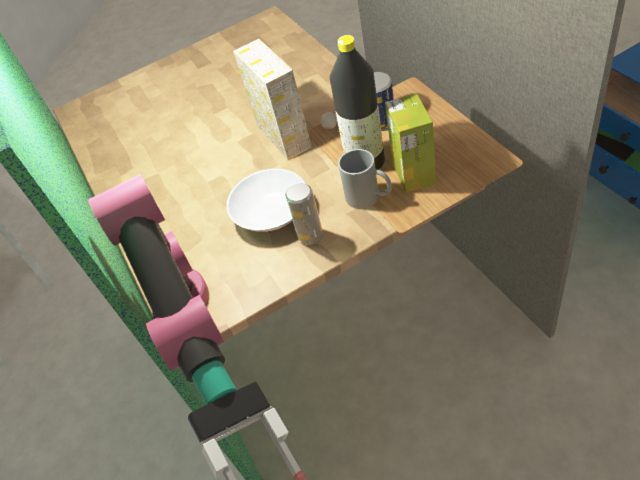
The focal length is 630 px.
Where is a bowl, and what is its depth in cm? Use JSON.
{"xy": [262, 200], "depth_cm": 138.2}
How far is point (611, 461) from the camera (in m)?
1.791
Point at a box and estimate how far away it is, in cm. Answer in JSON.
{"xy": [273, 98], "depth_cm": 132.5}
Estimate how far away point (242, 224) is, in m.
1.315
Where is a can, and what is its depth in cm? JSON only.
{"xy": [304, 213], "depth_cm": 120.5}
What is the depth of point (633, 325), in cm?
204.3
